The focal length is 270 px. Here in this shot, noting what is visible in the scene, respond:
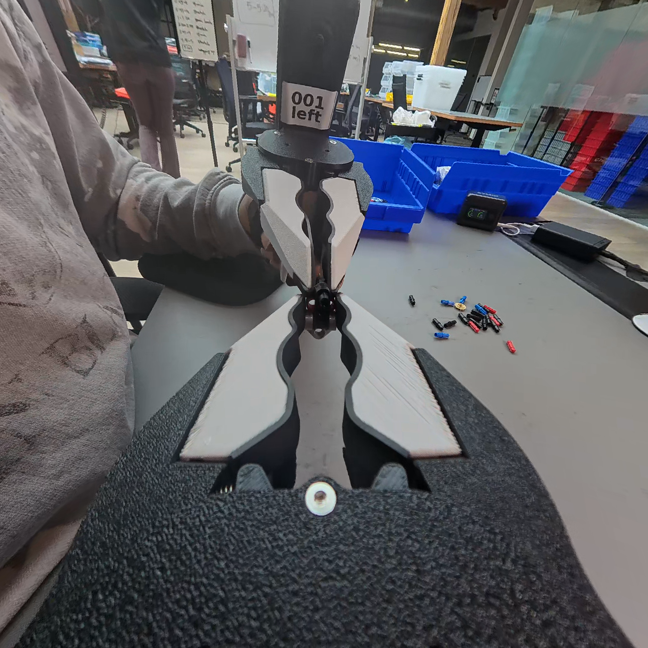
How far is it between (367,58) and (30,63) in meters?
2.469

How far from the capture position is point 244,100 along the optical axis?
101.26 inches

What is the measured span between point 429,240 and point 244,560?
1.728 feet

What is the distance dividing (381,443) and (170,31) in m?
5.256

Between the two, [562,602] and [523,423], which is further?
[523,423]

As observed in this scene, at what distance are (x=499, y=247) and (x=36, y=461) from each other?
2.032ft

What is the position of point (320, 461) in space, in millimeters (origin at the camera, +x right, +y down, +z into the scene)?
(-2, 94, 186)

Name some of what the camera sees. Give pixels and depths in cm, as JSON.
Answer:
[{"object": "dark brown connector", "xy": [318, 326], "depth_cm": 13.3}, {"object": "grey patterned sleeve", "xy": [158, 207], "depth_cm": 29.3}]

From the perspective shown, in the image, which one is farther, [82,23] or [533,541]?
[82,23]

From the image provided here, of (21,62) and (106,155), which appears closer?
(21,62)

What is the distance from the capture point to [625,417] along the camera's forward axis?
235mm

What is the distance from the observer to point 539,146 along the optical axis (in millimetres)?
4313

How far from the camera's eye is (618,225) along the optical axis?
298.3 centimetres

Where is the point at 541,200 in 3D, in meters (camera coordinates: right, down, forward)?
(0.493, -0.279, 0.616)

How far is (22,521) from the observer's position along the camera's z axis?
122mm

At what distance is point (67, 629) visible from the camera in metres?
0.038

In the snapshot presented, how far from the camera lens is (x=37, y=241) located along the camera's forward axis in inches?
6.55

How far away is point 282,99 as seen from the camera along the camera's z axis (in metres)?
0.196
